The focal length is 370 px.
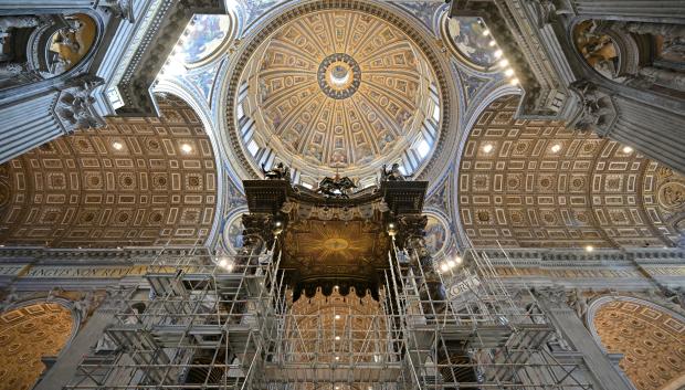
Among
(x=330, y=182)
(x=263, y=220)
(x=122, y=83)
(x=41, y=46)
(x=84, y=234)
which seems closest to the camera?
(x=41, y=46)

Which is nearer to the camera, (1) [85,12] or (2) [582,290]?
(1) [85,12]

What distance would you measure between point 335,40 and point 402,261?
16.9 m

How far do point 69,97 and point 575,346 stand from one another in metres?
13.6

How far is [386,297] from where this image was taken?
999 centimetres

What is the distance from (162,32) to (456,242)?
12157 mm

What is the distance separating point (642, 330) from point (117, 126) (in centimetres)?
1976

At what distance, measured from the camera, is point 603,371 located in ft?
32.2

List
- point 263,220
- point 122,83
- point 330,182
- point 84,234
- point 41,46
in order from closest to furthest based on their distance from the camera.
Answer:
point 41,46 < point 122,83 < point 263,220 < point 330,182 < point 84,234

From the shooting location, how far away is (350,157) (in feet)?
75.3

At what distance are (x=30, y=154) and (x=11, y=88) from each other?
11435 mm

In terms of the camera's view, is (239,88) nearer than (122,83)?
No

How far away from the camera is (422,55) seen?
640 inches

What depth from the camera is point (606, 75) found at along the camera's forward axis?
6.22 m

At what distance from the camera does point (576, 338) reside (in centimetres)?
1093

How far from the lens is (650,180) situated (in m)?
14.9

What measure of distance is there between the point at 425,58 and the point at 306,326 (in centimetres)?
1476

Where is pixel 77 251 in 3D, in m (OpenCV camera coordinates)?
(-9.60, 2.04, 13.37)

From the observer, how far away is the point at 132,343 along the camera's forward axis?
20.7ft

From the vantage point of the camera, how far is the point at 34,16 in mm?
5023

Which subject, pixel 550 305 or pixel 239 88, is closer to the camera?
pixel 550 305

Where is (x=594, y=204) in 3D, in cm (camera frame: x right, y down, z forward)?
(1052, 41, 1537)

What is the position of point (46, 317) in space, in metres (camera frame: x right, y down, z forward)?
(-9.82, 4.07, 12.24)
